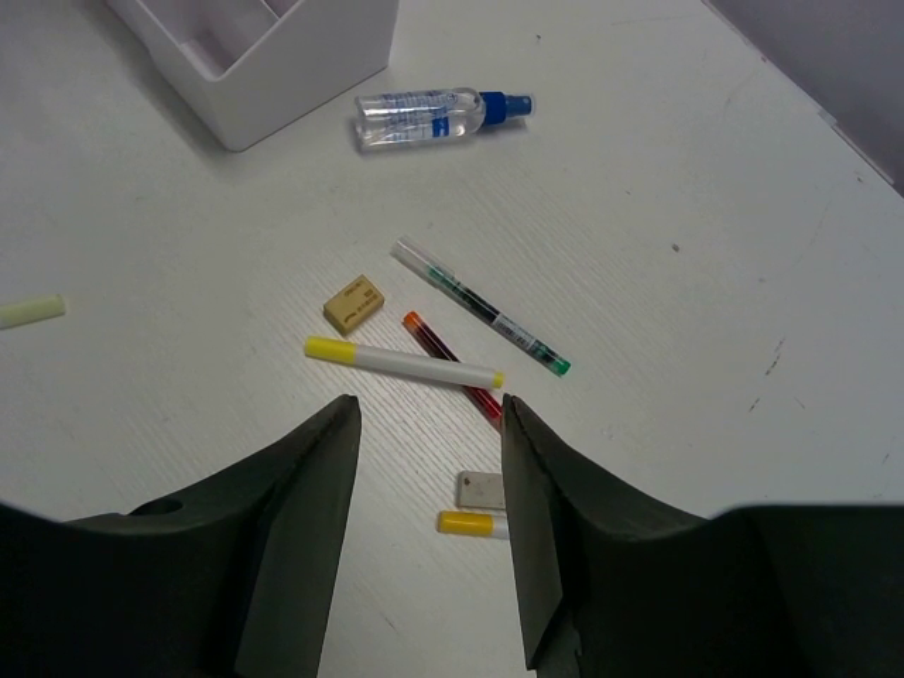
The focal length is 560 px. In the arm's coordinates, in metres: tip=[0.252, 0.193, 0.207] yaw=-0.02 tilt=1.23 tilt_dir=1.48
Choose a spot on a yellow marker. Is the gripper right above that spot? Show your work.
Yellow marker: at (403, 365)
Where the gripper would land: (380, 479)
Offset right in the image ≈ 0.011 m
Offset up in the image ≈ 0.069 m
Image right, in the arm's axes = (cos(yaw), sin(yaw)) = (cos(-0.02), sin(-0.02)) = (1.000, -0.020)
Image up, in the arm's axes = (-sin(yaw), cos(yaw)) = (0.020, 1.000)
Move = offset right × image right + offset up × image up = 0.011 × (1.000, -0.020) + 0.069 × (0.020, 1.000) = (0.012, 0.069) m
New position = tip + move = (0.252, 0.193) + (0.012, 0.069) = (0.264, 0.262) m
Length of the move = √(0.012² + 0.069²) = 0.070 m
Lined up (within 0.02 m)? 0.070 ≥ 0.02, so no
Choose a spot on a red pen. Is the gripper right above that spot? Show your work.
Red pen: at (431, 341)
Where the gripper would land: (380, 479)
Offset right in the image ≈ 0.028 m
Offset up in the image ≈ 0.087 m
Image right, in the arm's axes = (cos(yaw), sin(yaw)) = (cos(-0.02), sin(-0.02)) = (1.000, -0.020)
Image up, in the arm's axes = (-sin(yaw), cos(yaw)) = (0.020, 1.000)
Move = offset right × image right + offset up × image up = 0.028 × (1.000, -0.020) + 0.087 × (0.020, 1.000) = (0.030, 0.086) m
New position = tip + move = (0.252, 0.193) + (0.030, 0.086) = (0.282, 0.279) m
Length of the move = √(0.030² + 0.086²) = 0.091 m
Lined up (within 0.02 m)? 0.091 ≥ 0.02, so no
